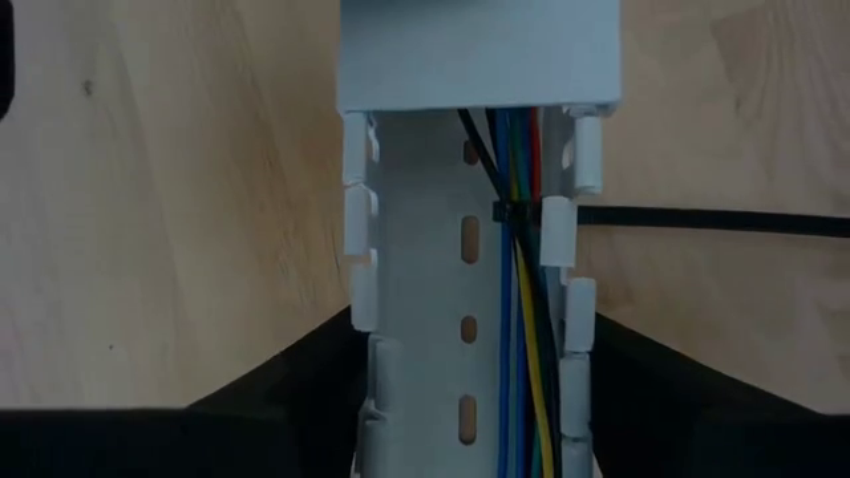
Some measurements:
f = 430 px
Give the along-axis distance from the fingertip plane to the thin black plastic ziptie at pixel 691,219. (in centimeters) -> 2.0 cm
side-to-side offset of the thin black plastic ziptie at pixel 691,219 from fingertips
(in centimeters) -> right by 6.5 cm
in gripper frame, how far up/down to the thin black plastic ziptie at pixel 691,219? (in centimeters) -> up by 2.0 cm
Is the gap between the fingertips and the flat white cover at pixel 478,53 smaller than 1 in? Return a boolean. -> false
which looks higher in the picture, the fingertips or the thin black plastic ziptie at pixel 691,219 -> the thin black plastic ziptie at pixel 691,219
